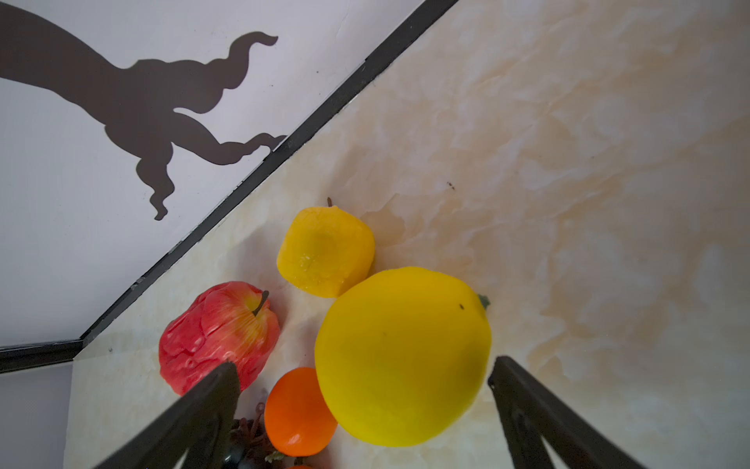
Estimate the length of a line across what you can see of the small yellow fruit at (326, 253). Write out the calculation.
Physical size ≈ 4.9 cm
Opposite edges: (306, 292), (348, 213)
Size in the image = √((348 − 306)² + (292 − 213)²) = 89 px
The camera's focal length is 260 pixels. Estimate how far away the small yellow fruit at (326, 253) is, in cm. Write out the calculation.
Depth = focal length × physical size ÷ size in the image = 260 × 4.9 ÷ 89 = 14.3 cm
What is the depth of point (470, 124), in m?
0.152
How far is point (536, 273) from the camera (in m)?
0.124
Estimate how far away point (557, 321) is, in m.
0.117
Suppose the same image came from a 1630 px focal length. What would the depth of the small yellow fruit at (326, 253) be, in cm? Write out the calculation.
Depth = focal length × physical size ÷ size in the image = 1630 × 4.9 ÷ 89 = 89.7 cm
